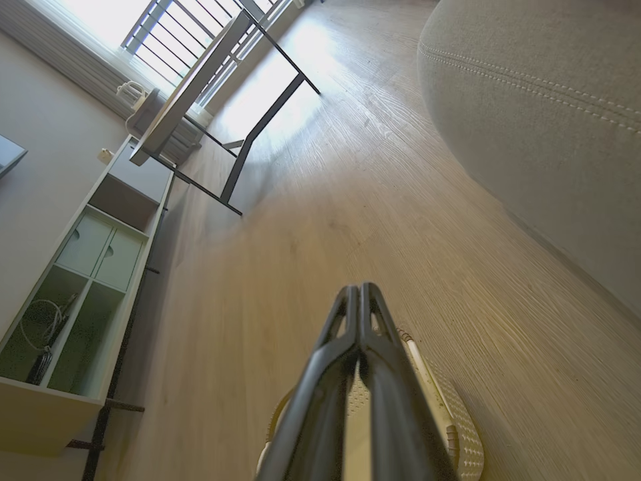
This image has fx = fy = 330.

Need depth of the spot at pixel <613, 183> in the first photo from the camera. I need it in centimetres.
17.6 cm
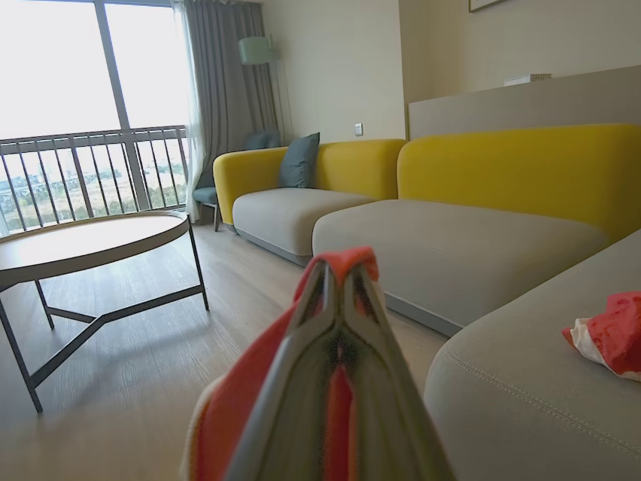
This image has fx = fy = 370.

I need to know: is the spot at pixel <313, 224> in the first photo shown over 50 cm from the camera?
Yep
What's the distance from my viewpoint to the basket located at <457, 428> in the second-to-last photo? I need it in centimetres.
33.7 cm
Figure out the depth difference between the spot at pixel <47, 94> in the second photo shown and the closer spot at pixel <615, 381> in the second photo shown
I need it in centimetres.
243.5 cm
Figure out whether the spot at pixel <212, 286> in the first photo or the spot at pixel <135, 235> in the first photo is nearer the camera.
The spot at pixel <212, 286> in the first photo
